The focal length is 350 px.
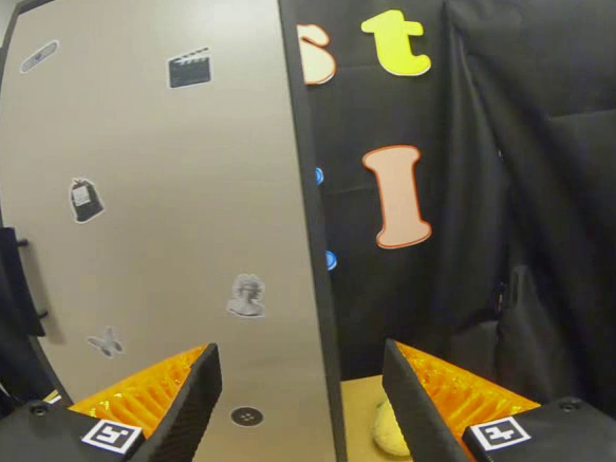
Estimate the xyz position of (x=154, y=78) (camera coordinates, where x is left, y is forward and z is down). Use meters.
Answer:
(0.153, 0.280, -0.170)

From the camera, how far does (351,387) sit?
697 millimetres

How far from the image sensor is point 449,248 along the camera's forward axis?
979 mm

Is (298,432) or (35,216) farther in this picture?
(298,432)

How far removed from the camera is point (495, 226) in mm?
769

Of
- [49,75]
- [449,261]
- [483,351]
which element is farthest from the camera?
[449,261]

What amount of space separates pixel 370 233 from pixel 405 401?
0.946 metres

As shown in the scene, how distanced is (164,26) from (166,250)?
0.873ft

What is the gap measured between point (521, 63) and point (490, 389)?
31.91 inches

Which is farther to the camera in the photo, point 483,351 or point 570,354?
point 483,351

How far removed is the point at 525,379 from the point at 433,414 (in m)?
0.834

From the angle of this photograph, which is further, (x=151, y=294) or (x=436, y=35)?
(x=436, y=35)

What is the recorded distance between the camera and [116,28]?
264 millimetres

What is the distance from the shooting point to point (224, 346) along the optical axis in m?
0.334

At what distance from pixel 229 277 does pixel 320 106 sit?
830 millimetres

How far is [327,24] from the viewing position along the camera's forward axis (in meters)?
0.935

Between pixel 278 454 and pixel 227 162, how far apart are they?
0.436 metres

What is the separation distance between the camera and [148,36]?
27.0 centimetres

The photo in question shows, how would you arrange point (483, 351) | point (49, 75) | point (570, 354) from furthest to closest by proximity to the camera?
point (483, 351) > point (570, 354) > point (49, 75)

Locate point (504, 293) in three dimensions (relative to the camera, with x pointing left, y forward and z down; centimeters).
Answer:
(-51.2, 76.6, 19.4)

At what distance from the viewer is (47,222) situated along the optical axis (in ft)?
0.966

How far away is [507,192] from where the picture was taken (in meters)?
0.723

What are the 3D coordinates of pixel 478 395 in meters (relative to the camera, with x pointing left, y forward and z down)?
(-0.059, 0.095, 0.067)
